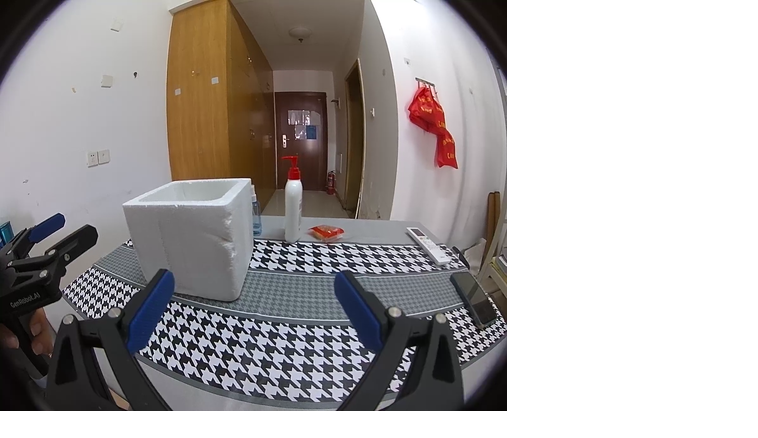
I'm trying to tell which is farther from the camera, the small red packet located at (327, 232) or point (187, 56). point (187, 56)
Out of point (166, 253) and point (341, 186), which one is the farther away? point (341, 186)
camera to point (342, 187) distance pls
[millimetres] approx. 2952 mm
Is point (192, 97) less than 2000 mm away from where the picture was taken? yep
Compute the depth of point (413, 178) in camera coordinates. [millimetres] approx. 1037 mm
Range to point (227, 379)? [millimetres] approx. 157 mm
